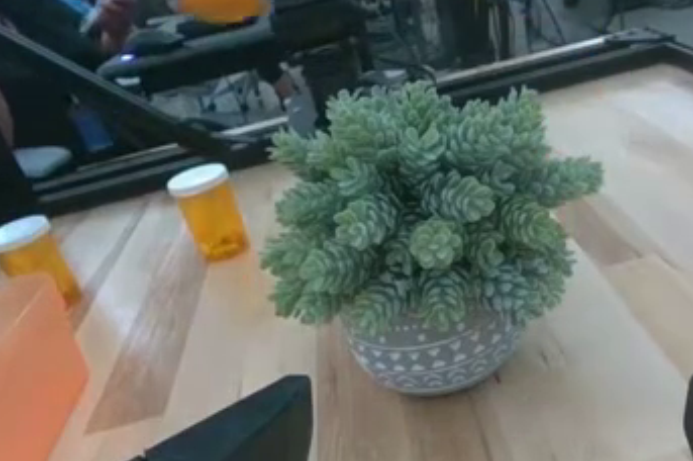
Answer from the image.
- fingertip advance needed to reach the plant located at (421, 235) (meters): 0.16
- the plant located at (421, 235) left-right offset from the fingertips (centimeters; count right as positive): -2
